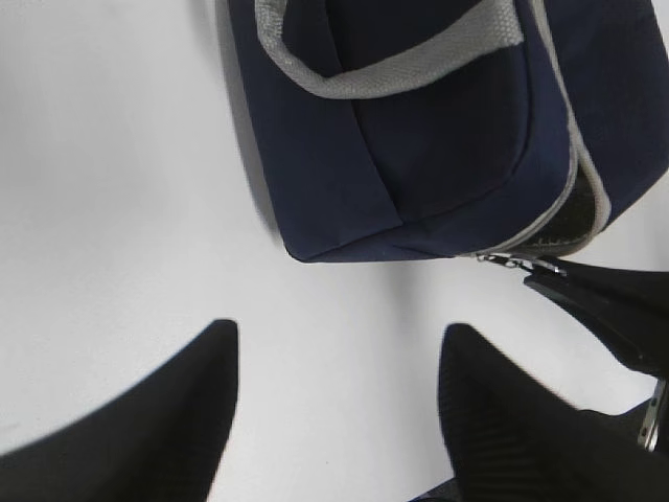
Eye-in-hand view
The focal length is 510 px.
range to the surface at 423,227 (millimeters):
219
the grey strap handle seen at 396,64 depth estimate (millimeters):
207
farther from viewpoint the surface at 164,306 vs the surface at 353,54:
surface at 164,306
